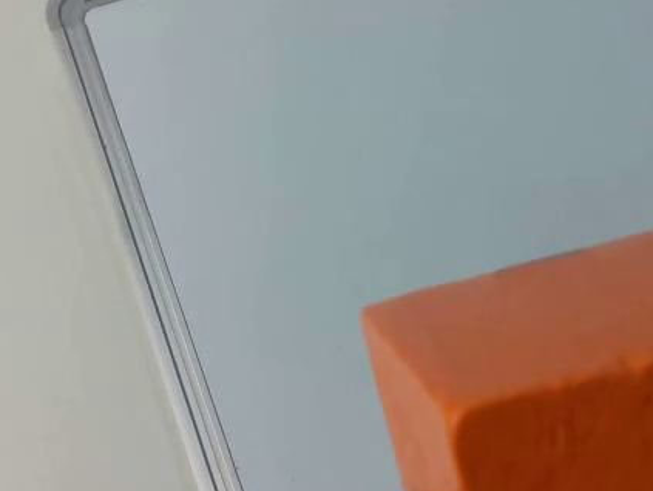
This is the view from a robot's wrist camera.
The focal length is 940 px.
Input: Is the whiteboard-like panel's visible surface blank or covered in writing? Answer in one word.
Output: Blank
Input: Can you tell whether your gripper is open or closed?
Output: No, I can't tell, because no clear gripper fingers are visible in this view.
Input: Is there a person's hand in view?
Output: No, there is no hand in view.
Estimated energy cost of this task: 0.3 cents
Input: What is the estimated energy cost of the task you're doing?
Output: The estimated energy cost is 0.3 cents.
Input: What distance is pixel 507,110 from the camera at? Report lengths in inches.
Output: 18 inches
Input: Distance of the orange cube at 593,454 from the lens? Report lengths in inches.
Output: 3 inches
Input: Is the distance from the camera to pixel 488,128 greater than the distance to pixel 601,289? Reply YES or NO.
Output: YES
